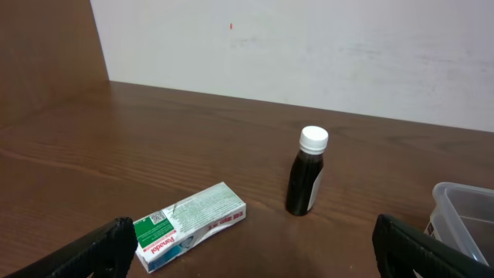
Q: Which horizontal direction in the frame leads the container located at (460,226) to the bottle?
A: left
Q: right or left: where does the green-and-white Panadol box located at (175,228) have to go to get to the container located at (460,226)?
A: right
Q: Is the gripper to the right of the white cap located at (314,134)? Reply YES or NO.
A: NO
Q: Camera-relative depth: does the container located at (460,226) move closer or farther to get to the bottle?
A: farther
Q: From the green-and-white Panadol box located at (175,228), which vertical direction in the image leads to the bottle? Say up or down.
A: up
Q: I need the image direction: is the container located at (460,226) up or down from the white cap located at (314,134) in this shot?
A: down
